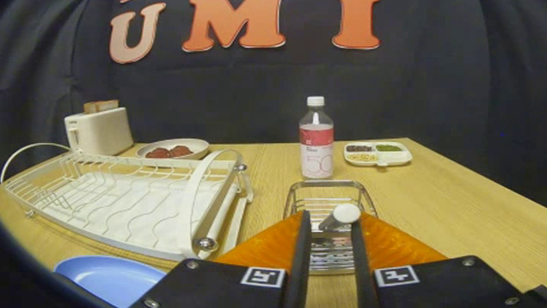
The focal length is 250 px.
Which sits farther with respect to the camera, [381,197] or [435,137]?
[435,137]

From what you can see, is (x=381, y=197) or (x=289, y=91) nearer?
(x=381, y=197)

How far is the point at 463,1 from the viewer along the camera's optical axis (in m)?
0.543

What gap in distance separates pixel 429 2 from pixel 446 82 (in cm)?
33.9

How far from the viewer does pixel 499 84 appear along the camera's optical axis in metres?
0.597

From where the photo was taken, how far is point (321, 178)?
18.53 inches

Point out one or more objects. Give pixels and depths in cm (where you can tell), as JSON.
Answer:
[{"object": "bowl", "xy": [174, 149], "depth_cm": 64.3}, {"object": "wire basket", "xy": [329, 203]}, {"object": "white dish rack", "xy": [128, 199], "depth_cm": 38.1}, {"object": "clear bottle", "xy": [316, 140]}, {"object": "blue plate", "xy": [110, 277]}, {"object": "small divided tray", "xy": [377, 153], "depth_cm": 58.1}]

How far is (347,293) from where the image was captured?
197 millimetres

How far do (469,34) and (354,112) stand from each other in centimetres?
56.2

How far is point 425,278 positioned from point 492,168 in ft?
3.222

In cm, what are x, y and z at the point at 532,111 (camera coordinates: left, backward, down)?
(-83.4, -48.1, -13.2)

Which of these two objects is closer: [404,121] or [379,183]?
[379,183]

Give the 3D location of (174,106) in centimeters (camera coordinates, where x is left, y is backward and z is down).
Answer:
(33.6, -78.1, -16.9)

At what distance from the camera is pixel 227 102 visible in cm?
76.1

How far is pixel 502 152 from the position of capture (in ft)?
2.073

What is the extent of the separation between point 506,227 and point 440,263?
30.9 centimetres

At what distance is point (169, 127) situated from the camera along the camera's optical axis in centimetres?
80.8

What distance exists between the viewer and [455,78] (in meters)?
0.657
